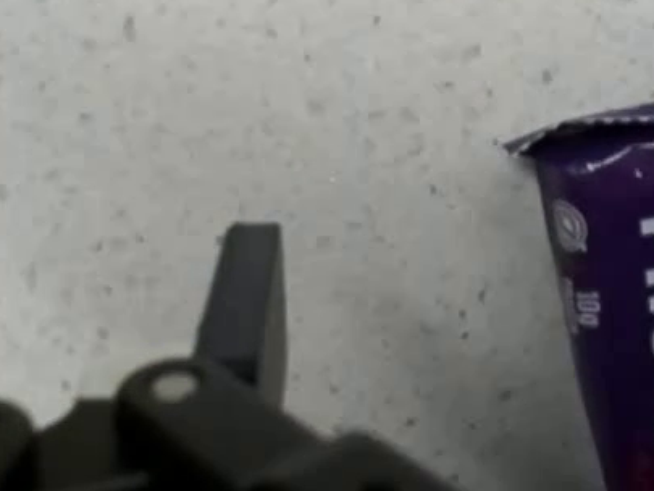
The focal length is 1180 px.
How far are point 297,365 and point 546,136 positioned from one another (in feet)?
0.23

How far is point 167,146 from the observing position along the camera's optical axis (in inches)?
8.78

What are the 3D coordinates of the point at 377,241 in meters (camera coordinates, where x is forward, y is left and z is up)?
(0.225, -0.010, 0.001)

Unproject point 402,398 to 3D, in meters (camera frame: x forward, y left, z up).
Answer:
(0.237, -0.015, -0.030)

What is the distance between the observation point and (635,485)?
8.27 inches

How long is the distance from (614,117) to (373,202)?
49 mm

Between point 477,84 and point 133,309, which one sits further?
point 133,309

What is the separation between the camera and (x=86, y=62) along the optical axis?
0.718ft

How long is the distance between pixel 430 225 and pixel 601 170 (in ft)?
0.12

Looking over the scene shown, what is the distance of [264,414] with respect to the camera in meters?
0.11

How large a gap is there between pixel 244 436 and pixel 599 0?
127 mm

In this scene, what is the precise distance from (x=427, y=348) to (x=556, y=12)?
70 millimetres

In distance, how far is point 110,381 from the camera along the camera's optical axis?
9.59 inches

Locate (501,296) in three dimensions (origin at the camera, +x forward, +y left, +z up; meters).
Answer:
(0.227, -0.034, -0.010)

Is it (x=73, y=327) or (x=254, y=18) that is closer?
(x=254, y=18)

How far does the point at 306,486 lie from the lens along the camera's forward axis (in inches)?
3.65

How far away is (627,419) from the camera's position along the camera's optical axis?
207 millimetres

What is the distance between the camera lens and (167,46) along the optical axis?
216mm

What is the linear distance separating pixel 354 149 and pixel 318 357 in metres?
0.04

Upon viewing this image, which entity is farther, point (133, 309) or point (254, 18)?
point (133, 309)

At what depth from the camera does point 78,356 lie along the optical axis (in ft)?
0.79
